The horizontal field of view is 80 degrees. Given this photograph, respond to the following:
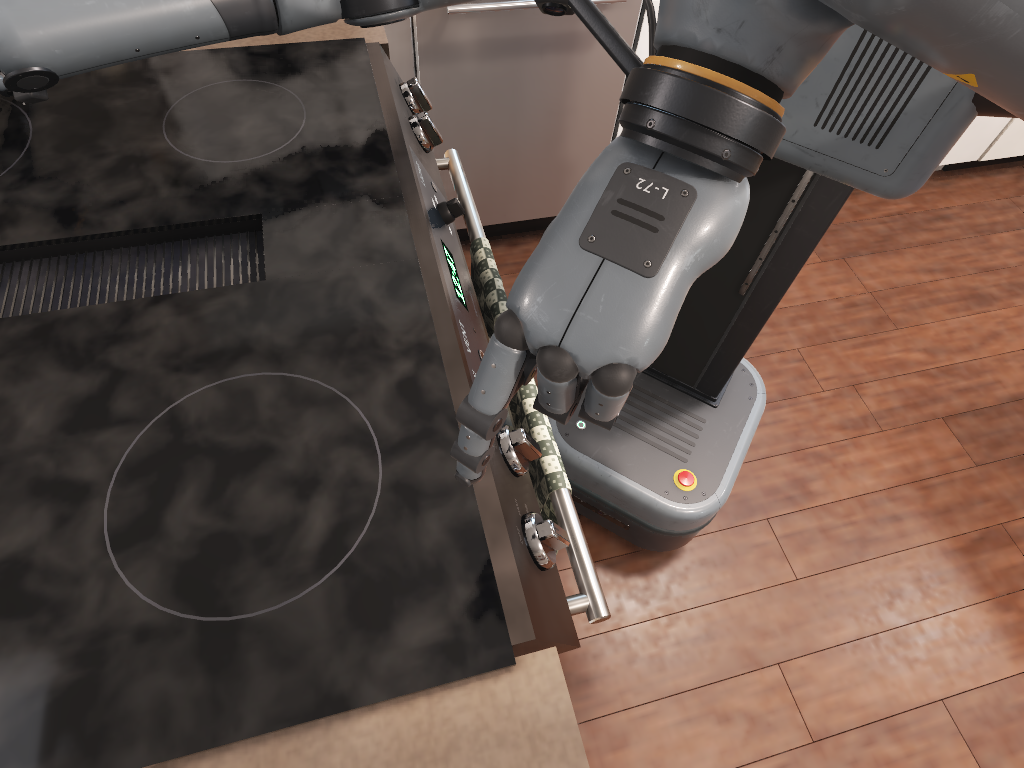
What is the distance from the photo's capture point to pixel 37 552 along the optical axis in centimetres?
42.3

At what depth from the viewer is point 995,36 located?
0.563ft

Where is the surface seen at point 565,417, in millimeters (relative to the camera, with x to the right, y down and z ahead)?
(25, 16, 289)

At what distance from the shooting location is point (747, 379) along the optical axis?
136.8cm

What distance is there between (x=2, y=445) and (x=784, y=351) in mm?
1735

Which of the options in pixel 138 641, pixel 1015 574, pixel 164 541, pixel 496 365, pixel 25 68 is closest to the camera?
pixel 496 365

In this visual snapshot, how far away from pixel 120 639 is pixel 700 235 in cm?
42.9

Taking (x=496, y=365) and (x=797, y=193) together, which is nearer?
(x=496, y=365)

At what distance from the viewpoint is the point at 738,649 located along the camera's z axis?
4.240 ft

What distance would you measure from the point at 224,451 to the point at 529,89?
1245mm

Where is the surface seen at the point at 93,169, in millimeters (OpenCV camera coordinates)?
(-438, -224, 635)

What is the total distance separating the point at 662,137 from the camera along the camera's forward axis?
22.7 cm

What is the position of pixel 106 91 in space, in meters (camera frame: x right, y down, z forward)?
(-0.473, -0.341, 0.708)

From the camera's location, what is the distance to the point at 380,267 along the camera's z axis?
58.6 centimetres

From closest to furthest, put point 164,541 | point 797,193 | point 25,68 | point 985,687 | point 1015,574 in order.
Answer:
point 164,541 → point 25,68 → point 797,193 → point 985,687 → point 1015,574

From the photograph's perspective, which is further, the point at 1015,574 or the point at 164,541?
the point at 1015,574

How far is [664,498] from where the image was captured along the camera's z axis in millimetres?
1201

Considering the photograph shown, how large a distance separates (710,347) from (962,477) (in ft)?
2.90

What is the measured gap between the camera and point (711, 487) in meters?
1.22

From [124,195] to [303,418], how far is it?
1.110 feet

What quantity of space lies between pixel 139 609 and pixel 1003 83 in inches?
20.46

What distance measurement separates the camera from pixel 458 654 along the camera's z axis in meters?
0.40
